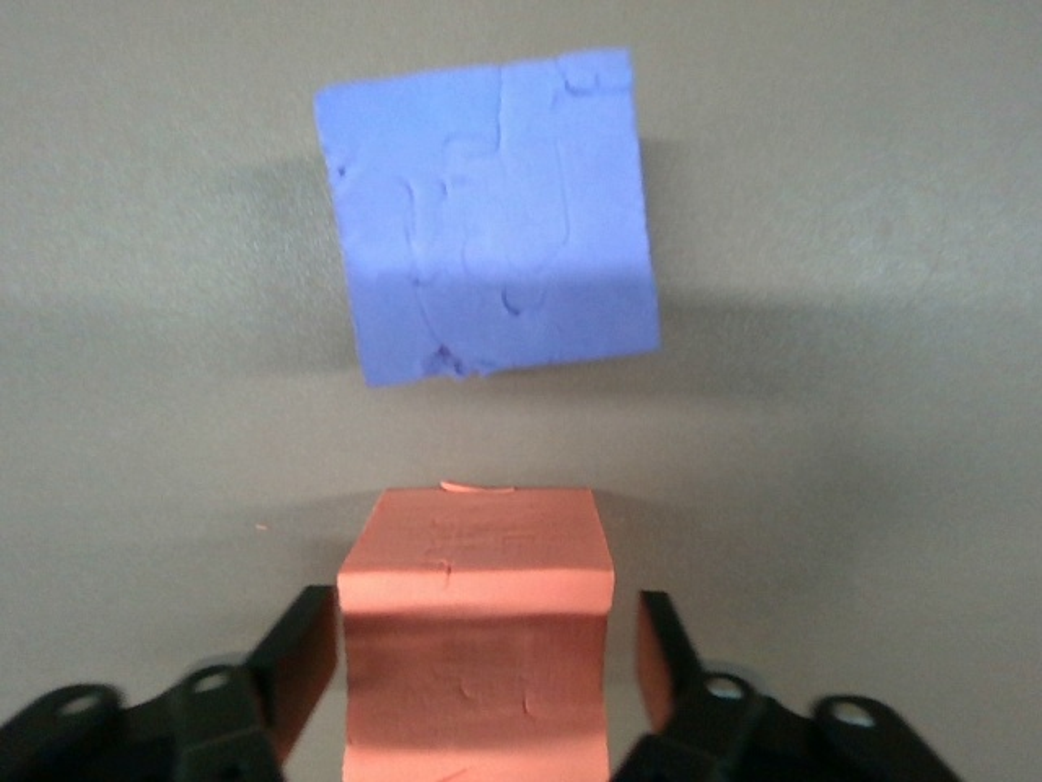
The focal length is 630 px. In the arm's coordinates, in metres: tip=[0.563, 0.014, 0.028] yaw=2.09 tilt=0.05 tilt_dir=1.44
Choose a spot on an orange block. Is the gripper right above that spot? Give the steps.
Orange block: pixel (476, 562)
Going straight down, the gripper lands at: (486, 636)
Error right in the picture ≈ -0.001 m
Error up in the picture ≈ 0.028 m
Picture right, in the arm's axes = (cos(yaw), sin(yaw)) = (cos(2.09), sin(2.09)) = (-0.496, 0.868)
Picture up, in the arm's axes = (-sin(yaw), cos(yaw)) = (-0.868, -0.496)
Move = error right * picture right + error up * picture up = -0.001 * (-0.496, 0.868) + 0.028 * (-0.868, -0.496) = (-0.024, -0.015) m
New position = tip + move = (0.563, 0.014) + (-0.024, -0.015) = (0.539, -0.001) m
Distance to move = sqrt((-0.024)^2 + (-0.015)^2) = 0.028 m
Lined up (within 0.02 m)? 0.028 >= 0.02, so no
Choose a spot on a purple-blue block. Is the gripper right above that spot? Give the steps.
Purple-blue block: pixel (489, 212)
Going straight down, the gripper lands at: (486, 636)
Error right in the picture ≈ 0.005 m
Error up in the picture ≈ 0.103 m
Picture right, in the arm's axes = (cos(yaw), sin(yaw)) = (cos(2.09), sin(2.09)) = (-0.496, 0.868)
Picture up, in the arm's axes = (-sin(yaw), cos(yaw)) = (-0.868, -0.496)
Move = error right * picture right + error up * picture up = 0.005 * (-0.496, 0.868) + 0.103 * (-0.868, -0.496) = (-0.092, -0.047) m
New position = tip + move = (0.563, 0.014) + (-0.092, -0.047) = (0.471, -0.033) m
Distance to move = sqrt((-0.092)^2 + (-0.047)^2) = 0.103 m
Lined up (within 0.02 m)? 0.103 >= 0.02, so no
